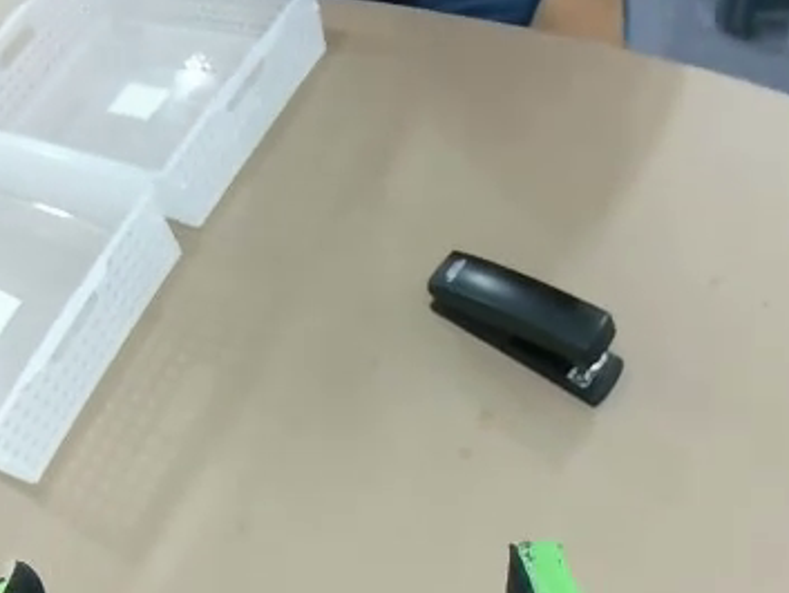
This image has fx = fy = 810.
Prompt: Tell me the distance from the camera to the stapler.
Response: The image puts the stapler at a depth of 0.428 metres.

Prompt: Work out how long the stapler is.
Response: Judging from the image, the stapler is about 0.118 metres long.

